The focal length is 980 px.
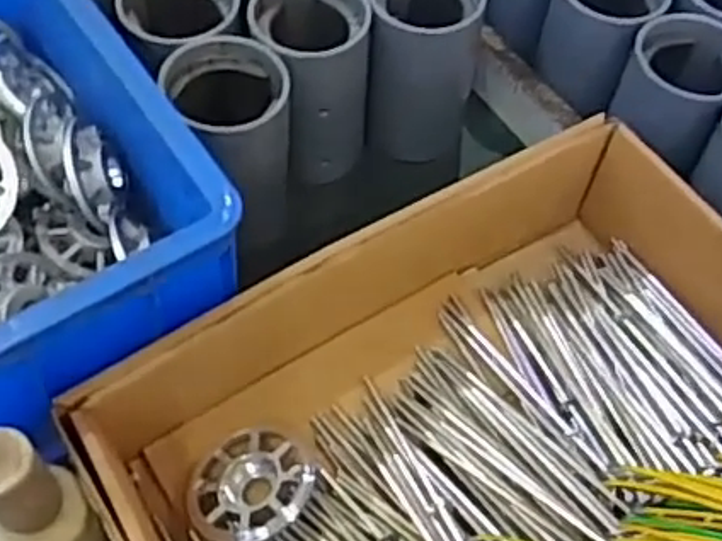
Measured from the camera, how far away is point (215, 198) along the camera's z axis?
1.625 feet

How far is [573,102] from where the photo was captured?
26.27 inches

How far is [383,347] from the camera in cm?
58.6

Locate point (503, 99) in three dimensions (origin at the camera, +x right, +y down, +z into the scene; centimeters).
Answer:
(10.0, -12.0, 68.9)

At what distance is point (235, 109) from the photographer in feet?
1.975

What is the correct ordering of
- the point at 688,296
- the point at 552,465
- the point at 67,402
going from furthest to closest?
the point at 688,296 → the point at 552,465 → the point at 67,402

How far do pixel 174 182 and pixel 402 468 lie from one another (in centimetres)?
20.2

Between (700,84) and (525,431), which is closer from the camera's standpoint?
(525,431)

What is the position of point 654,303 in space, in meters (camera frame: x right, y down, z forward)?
(0.182, 0.021, 0.604)

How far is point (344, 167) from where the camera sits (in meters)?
0.679

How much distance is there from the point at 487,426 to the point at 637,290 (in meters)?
0.136

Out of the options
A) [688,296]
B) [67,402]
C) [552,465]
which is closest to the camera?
[67,402]

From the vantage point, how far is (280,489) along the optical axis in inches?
20.49

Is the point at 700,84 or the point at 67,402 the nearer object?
the point at 67,402

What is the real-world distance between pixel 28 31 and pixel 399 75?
24.5 cm

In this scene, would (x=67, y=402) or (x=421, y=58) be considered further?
(x=421, y=58)

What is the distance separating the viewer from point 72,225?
0.591 meters

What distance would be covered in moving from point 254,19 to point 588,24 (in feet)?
0.704

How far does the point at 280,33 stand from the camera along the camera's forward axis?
64.8cm

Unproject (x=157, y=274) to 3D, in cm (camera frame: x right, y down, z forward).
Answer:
(-10.0, 0.2, 48.0)

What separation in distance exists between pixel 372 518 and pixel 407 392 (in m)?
0.082

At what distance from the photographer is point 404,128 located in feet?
2.228

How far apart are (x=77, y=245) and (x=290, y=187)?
0.469ft
